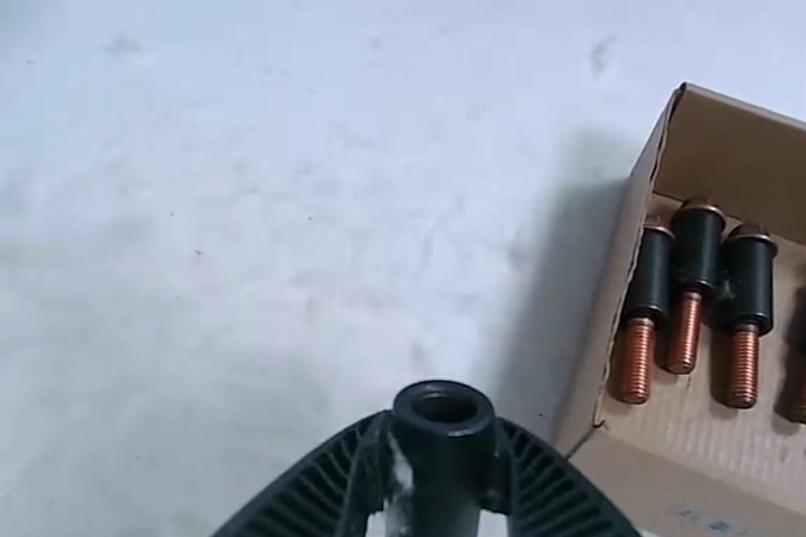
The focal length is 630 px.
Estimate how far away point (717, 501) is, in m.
0.170
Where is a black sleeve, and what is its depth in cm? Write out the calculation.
Position in the image: (441, 484)
Endpoints: (389, 477), (492, 486)
Span in pixels = sqrt((492 - 389)^2 + (486 - 477)^2) = 103 px
Real span ≈ 2.0 cm
Depth = focal length * real span / span in pixels = 630 * 2.0 / 103 = 12.2 cm
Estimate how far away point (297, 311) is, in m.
0.222
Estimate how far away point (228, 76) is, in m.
0.273
